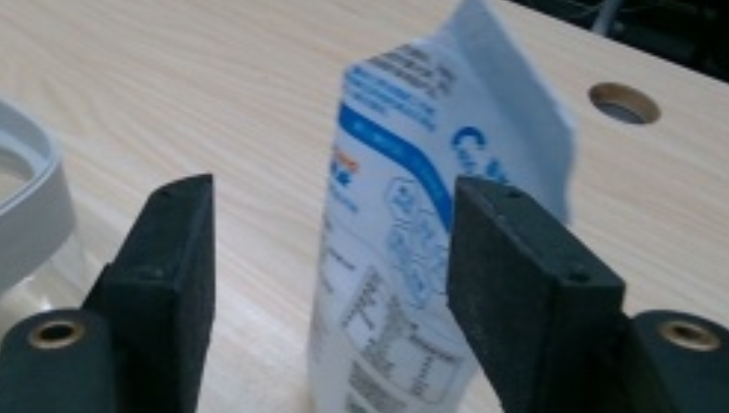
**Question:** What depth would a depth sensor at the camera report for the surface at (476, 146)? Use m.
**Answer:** Close to 0.16 metres.

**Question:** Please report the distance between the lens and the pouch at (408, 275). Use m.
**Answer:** That's 0.18 metres.

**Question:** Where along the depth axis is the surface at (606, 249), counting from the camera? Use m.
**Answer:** The depth is 0.37 metres.

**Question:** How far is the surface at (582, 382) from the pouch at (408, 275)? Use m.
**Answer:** It comes to 0.10 metres.

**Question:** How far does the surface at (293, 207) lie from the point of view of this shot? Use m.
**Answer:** Looks like 0.36 metres.

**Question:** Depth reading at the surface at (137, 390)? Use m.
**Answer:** The camera is 0.07 metres from the surface at (137, 390).

